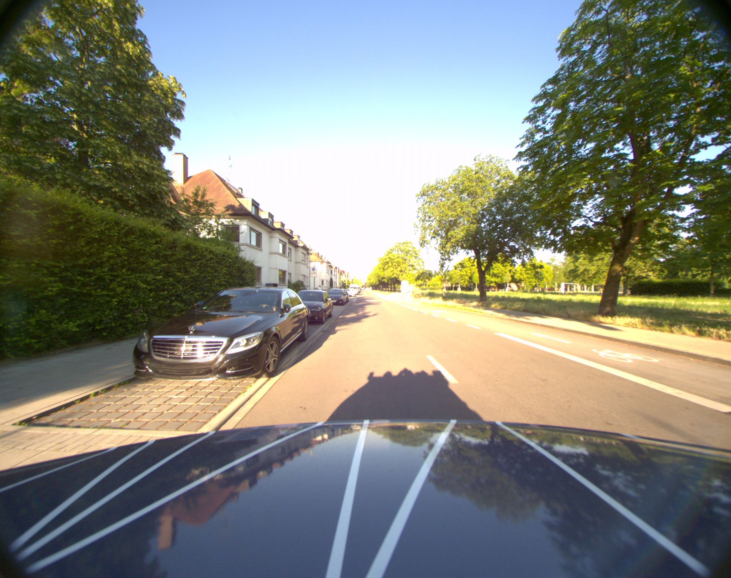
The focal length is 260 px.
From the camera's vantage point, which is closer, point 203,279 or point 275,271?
point 203,279

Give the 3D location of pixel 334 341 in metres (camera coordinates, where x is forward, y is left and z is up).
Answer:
(8.01, 1.02, -1.54)

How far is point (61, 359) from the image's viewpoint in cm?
521

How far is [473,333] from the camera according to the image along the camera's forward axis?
8638 millimetres

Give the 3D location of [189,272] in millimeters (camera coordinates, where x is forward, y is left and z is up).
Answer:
(8427, 5821, 634)

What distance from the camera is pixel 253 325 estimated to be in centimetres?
449

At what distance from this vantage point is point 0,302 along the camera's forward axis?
4131 millimetres

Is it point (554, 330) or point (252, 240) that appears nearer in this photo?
point (554, 330)

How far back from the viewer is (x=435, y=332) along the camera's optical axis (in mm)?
8963

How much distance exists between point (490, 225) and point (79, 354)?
1876 centimetres

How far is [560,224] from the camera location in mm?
10399

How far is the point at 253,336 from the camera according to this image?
390cm

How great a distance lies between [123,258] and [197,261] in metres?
2.88

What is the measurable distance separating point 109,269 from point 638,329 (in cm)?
1446

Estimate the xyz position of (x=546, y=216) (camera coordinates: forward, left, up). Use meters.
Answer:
(11.06, -7.76, 3.24)

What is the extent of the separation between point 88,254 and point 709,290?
145 ft

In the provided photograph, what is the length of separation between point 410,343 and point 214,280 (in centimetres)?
771

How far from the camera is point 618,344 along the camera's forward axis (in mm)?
6276

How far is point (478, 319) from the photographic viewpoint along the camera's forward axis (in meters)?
11.9

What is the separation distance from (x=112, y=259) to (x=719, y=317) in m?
20.4

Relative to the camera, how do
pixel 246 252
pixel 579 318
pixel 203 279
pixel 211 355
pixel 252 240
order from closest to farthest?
pixel 211 355, pixel 203 279, pixel 579 318, pixel 246 252, pixel 252 240

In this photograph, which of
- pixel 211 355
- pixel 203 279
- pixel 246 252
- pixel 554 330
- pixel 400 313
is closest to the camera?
pixel 211 355

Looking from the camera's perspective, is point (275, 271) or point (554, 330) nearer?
point (554, 330)
